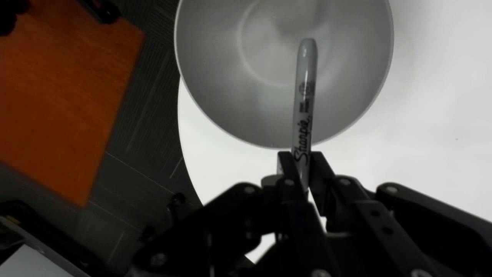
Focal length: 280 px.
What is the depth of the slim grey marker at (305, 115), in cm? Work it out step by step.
True span ≈ 1.1 cm
Endpoints: (293, 115), (312, 116)
Apparent span = √((312 − 293)² + (116 − 115)²) = 19 px
Distance from the camera = focal length × true span / apparent span = 280 × 1.1 / 19 = 16.2 cm
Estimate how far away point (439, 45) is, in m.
0.25
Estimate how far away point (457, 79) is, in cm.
26.3
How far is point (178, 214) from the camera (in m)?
1.45
